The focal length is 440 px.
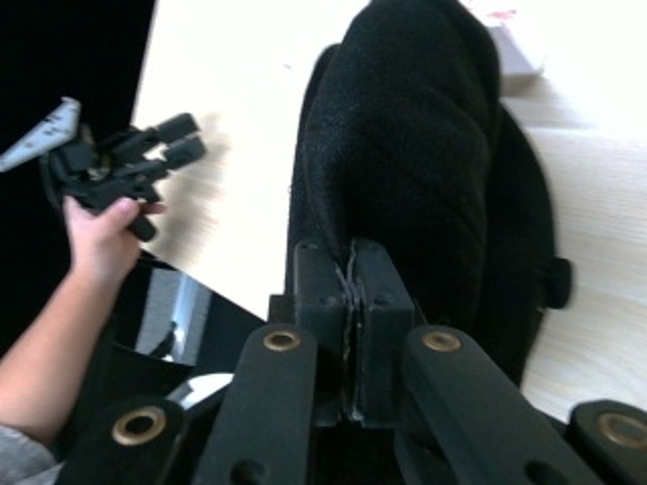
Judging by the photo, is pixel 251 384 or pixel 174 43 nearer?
pixel 251 384

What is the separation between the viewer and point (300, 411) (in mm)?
58

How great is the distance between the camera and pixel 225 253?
1.489 feet

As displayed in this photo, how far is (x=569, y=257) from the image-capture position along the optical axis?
0.826ft

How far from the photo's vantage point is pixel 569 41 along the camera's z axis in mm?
260

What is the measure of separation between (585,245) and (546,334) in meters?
0.054

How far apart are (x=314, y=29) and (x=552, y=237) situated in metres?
0.272

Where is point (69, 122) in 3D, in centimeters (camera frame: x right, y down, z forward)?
(-22.8, -10.8, 38.0)

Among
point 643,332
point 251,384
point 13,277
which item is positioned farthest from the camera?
point 13,277

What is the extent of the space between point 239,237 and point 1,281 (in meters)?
1.017

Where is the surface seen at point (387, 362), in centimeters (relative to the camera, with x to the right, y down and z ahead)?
(1.2, 2.3, 8.4)

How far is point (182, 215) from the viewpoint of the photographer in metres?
0.512

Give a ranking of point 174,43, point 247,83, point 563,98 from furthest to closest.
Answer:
point 174,43
point 247,83
point 563,98

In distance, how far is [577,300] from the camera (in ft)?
0.812

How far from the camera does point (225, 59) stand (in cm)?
48.2

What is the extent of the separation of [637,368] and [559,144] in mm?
126

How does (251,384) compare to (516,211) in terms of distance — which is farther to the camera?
(516,211)

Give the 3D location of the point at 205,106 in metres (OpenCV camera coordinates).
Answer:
(-0.137, -0.158, 0.501)

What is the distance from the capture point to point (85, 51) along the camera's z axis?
110.1 cm

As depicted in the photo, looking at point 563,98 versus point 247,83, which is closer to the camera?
point 563,98

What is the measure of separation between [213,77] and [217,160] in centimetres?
10.1

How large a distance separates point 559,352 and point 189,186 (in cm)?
40.8

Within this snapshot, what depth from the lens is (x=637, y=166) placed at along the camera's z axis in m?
0.235
